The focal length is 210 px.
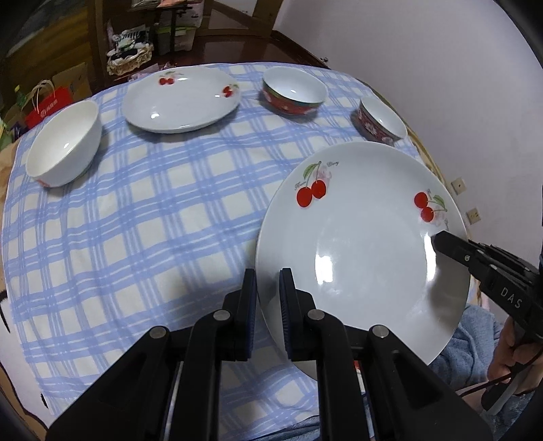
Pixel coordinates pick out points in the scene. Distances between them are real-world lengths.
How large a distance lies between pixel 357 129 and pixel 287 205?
31.4 centimetres

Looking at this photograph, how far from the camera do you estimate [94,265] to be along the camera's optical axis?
0.164 metres

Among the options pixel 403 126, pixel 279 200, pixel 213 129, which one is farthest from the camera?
pixel 403 126

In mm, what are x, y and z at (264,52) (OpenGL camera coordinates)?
(-36, 1438, -1361)

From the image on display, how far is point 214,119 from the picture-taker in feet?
0.794

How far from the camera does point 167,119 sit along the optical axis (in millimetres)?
252

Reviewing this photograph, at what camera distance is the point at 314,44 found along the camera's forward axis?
1.257 meters

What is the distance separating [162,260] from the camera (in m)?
0.189

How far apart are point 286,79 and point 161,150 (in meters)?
0.247

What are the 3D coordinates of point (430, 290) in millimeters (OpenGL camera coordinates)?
(143, -62, -137)

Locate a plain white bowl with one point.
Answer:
[64,142]

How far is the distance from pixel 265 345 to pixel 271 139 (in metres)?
0.260

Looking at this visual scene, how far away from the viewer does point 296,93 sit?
320 mm

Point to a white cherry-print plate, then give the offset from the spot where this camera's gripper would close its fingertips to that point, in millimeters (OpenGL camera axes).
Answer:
(363, 247), offset (75, 14, -22)

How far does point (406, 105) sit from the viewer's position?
93.0 centimetres

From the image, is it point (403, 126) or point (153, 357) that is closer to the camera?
point (153, 357)

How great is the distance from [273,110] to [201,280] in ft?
0.916

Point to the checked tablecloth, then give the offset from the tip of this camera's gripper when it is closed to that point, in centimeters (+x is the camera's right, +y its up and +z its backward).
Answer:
[142,210], offset (-13.8, 4.6, -7.0)

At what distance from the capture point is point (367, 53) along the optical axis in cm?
95.2

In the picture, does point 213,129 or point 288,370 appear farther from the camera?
point 213,129
